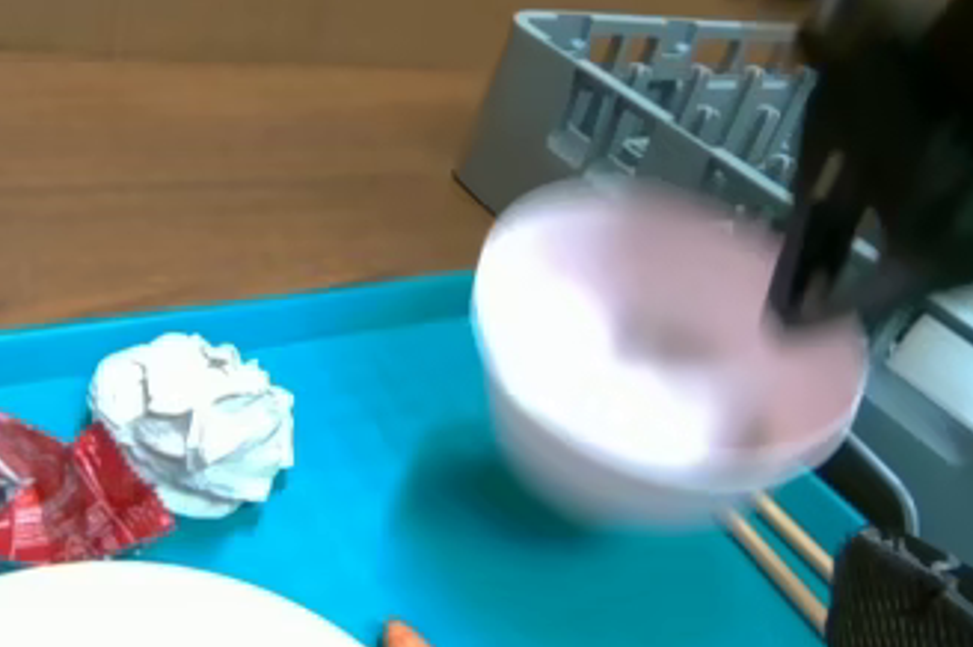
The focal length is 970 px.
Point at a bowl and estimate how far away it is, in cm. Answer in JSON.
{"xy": [668, 405], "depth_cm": 33.4}
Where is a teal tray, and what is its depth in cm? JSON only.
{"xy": [618, 636], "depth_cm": 31.4}
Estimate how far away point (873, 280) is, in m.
0.27
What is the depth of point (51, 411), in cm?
33.9
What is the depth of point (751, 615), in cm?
33.5
